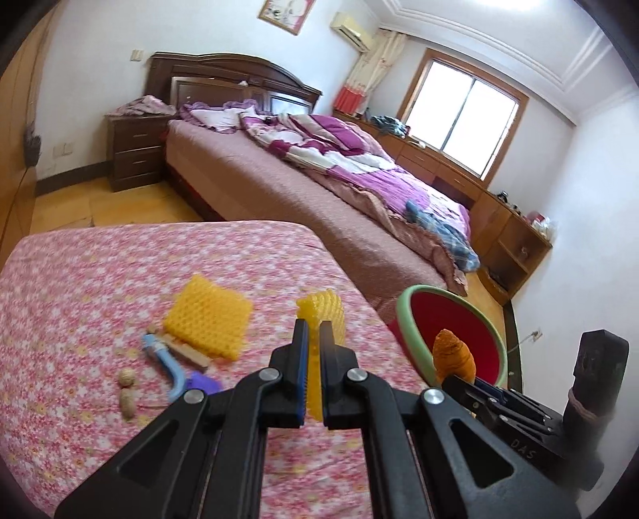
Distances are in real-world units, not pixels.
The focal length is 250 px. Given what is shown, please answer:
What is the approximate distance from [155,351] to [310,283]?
0.755ft

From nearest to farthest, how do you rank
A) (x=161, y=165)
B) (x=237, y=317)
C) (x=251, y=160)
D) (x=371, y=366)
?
1. (x=237, y=317)
2. (x=371, y=366)
3. (x=251, y=160)
4. (x=161, y=165)

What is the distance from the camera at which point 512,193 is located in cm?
233.4

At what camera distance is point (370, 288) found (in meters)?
0.786

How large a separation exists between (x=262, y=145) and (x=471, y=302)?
1.936m

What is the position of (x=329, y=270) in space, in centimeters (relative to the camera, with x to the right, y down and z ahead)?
(2.0, 1.0, 39.1)

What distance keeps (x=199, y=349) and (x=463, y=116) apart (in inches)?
149.38

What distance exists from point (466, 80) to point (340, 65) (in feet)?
5.925

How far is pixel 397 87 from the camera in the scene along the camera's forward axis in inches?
107.95

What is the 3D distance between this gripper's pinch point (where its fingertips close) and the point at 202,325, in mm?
146

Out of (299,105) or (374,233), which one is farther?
(299,105)

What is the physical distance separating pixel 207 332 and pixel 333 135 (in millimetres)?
1652

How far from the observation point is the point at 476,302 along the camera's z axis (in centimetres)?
174.5

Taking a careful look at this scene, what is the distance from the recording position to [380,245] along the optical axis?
0.785 m

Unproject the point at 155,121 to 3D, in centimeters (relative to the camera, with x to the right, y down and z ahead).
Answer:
(-106.2, -94.1, 115.1)

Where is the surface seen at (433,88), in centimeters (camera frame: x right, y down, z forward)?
(169.0, -254.0, 256.4)

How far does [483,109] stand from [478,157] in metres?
0.724

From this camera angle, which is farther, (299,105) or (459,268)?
(299,105)

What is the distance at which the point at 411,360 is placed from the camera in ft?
0.937

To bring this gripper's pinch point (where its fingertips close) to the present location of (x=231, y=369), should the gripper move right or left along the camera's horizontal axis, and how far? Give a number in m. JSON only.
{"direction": "left", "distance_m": 0.082}

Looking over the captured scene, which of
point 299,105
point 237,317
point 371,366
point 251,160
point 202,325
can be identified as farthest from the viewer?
point 299,105

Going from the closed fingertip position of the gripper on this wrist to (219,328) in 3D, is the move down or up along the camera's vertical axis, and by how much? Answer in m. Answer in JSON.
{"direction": "down", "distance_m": 0.030}

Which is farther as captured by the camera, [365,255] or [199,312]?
[365,255]

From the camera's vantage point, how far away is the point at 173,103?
4.219 ft

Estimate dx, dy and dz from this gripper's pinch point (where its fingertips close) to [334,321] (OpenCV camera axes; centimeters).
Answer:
(1.0, -0.3, 0.3)

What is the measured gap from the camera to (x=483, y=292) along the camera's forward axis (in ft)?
6.442

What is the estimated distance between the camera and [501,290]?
192.4 cm
